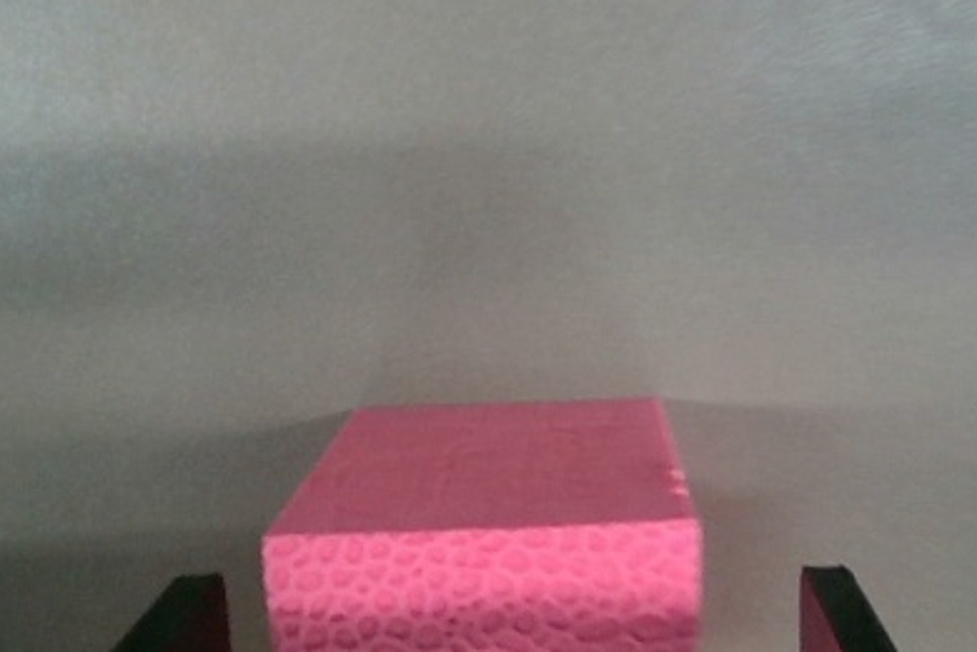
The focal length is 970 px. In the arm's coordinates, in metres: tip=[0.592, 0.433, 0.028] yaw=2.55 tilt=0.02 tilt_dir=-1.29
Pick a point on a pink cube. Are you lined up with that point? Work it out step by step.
Pink cube: pixel (484, 620)
Where the gripper would land: (515, 588)
Offset right in the image ≈ -0.001 m
Offset up in the image ≈ 0.012 m (measured in the arm's xy plane; from this camera angle, the point appears below the landing spot)
Image right, in the arm's axes = (cos(yaw), sin(yaw)) = (cos(2.55), sin(2.55)) = (-0.830, 0.558)
Image up, in the arm's axes = (-sin(yaw), cos(yaw)) = (-0.558, -0.830)
Move = offset right · image right + offset up · image up = -0.001 · (-0.830, 0.558) + 0.012 · (-0.558, -0.830) = (-0.006, -0.011) m
Target = tip + move = (0.592, 0.433) + (-0.006, -0.011) = (0.586, 0.422) m
Distance to move = √((-0.006)² + (-0.011)²) = 0.013 m
Lined up (within 0.02 m)? 0.013 < 0.02, so yes
